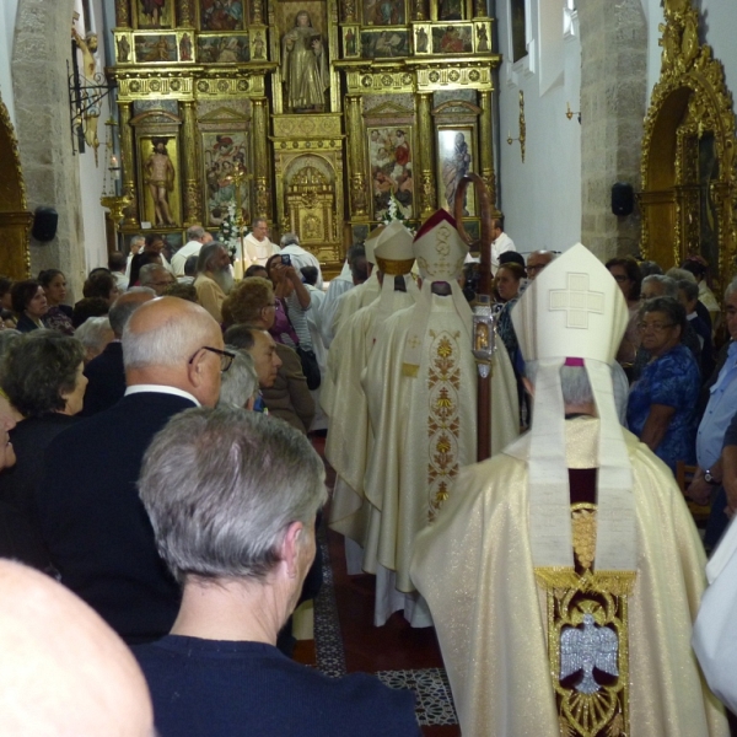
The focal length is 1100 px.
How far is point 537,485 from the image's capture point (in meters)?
2.90

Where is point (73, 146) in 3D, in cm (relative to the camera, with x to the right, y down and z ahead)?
(-315, -237, 1176)

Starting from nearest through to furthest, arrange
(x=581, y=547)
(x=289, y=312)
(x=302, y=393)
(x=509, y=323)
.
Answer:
(x=581, y=547), (x=302, y=393), (x=509, y=323), (x=289, y=312)

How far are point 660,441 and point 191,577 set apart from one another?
4.00 meters

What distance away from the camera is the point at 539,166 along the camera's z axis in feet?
55.1

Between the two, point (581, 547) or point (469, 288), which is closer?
point (581, 547)

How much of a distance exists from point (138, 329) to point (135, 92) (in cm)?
1730

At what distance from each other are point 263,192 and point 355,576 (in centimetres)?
1408

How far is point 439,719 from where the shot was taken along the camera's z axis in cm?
425

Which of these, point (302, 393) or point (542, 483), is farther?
point (302, 393)

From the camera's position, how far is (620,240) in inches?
423

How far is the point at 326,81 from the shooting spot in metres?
19.8

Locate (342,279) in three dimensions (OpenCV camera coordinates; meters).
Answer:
(-0.25, -0.84, 10.41)

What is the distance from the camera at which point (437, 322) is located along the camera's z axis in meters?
5.37

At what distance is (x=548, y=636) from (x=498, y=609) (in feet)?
0.50

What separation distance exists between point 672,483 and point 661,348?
240cm

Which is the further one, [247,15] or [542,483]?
[247,15]

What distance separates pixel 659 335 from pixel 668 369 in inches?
6.5

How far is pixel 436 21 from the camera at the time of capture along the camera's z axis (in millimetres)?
19625

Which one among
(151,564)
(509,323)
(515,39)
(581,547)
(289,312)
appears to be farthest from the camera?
(515,39)

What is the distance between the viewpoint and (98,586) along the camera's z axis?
2557 mm

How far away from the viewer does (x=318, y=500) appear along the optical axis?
1760 mm

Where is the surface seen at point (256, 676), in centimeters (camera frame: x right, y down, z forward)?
(-16, 43, 154)
